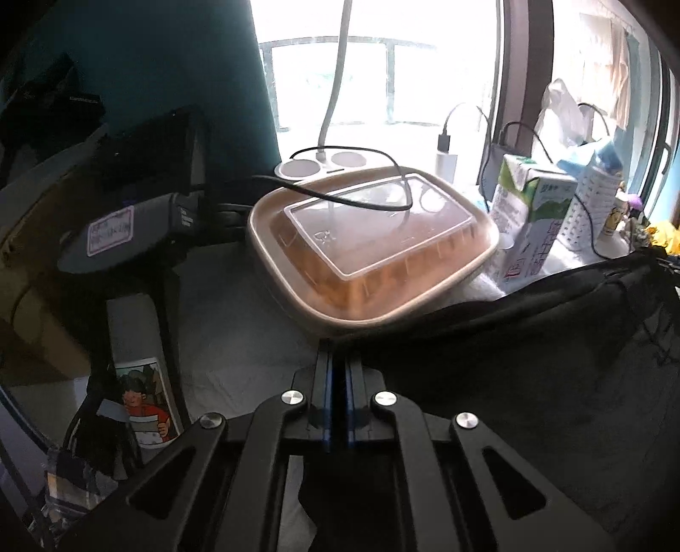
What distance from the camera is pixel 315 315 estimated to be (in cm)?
11.0

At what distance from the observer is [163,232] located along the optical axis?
0.090 m

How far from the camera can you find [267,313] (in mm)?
182

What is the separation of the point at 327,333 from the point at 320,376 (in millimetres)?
24

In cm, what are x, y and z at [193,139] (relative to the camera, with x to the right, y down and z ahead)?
(-8.8, -8.6, 12.3)

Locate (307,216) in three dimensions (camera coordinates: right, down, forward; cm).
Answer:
(-1.8, -3.8, 14.7)

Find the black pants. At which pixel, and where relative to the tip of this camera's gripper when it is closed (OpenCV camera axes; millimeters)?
(531, 361), offset (124, 17, -4)

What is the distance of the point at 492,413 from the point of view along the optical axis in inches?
4.34

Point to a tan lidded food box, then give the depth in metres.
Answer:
(370, 246), 0.137 metres

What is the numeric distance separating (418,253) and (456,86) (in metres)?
2.076

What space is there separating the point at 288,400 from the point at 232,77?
189 millimetres

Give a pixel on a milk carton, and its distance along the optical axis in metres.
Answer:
(531, 221), 0.154 metres

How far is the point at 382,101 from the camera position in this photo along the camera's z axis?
1453mm

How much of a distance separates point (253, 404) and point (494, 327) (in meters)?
0.156

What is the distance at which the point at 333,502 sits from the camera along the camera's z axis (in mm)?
86

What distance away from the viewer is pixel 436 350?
0.133 m

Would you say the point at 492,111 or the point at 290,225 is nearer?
the point at 290,225

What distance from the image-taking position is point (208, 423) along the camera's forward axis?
0.213ft

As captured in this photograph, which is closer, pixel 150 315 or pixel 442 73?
pixel 150 315
